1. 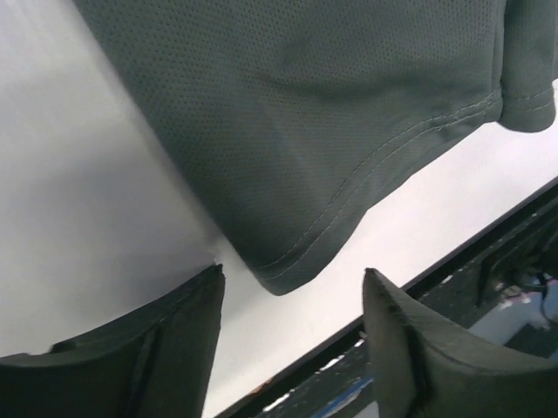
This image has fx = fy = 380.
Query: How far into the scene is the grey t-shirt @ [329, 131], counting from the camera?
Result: Roughly 13.5 centimetres.
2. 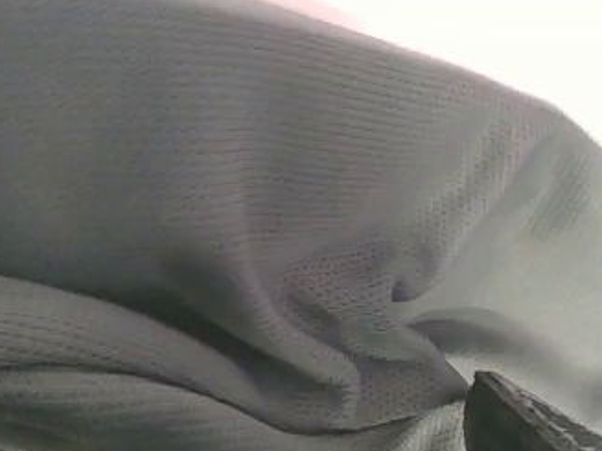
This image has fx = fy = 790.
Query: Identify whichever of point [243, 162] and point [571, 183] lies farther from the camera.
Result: Point [571, 183] is farther.
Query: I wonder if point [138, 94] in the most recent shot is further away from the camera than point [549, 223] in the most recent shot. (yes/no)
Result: No
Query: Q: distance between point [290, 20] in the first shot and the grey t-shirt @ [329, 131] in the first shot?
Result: Approximately 4.2 centimetres.
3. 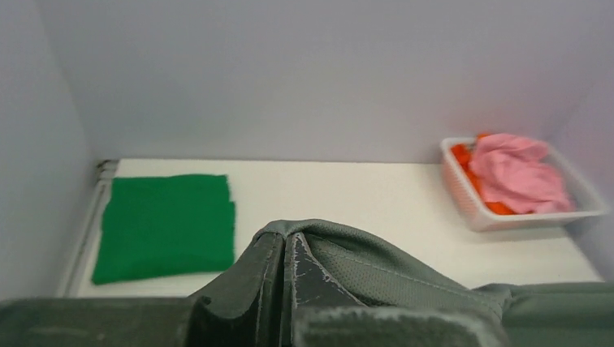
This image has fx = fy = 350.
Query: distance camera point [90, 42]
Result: Approximately 63.7 centimetres.
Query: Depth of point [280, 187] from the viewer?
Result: It's 83.2 centimetres away.
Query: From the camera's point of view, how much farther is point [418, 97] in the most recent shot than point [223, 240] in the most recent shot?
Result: Just about 14.5 centimetres.
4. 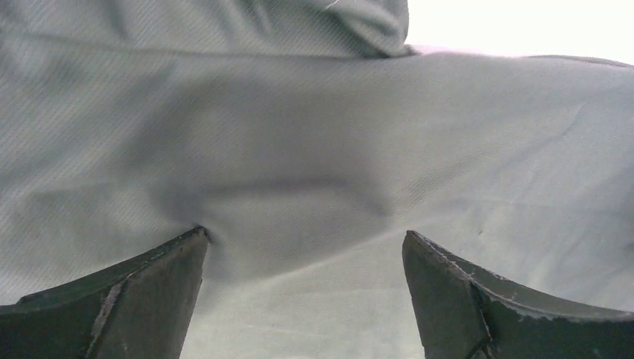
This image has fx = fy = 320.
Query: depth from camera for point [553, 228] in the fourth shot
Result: Looks like 21.1 centimetres.
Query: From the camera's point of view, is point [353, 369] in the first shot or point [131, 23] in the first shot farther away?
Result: Farther: point [353, 369] in the first shot
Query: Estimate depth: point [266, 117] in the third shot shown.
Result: Around 81.3 centimetres.
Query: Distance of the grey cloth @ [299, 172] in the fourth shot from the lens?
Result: Roughly 14.3 centimetres.
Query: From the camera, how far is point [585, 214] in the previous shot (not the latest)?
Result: Around 80.8 centimetres.
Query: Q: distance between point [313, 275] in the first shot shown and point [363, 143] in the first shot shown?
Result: Around 5.8 centimetres.
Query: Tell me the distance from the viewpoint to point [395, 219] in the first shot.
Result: Somewhere near 19.7 centimetres.
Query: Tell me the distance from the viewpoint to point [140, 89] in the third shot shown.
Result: The camera is 72.0 centimetres from point [140, 89] in the third shot shown.
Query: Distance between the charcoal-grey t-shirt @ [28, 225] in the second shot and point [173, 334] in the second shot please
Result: I'd say 2.9 centimetres.
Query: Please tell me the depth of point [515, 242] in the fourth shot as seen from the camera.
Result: It's about 20.8 centimetres away.
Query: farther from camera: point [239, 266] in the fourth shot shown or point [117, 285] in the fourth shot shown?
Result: Point [239, 266] in the fourth shot shown, I'd say.
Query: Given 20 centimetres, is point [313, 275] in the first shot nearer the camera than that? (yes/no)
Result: Yes
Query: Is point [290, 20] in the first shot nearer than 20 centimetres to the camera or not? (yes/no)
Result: Yes
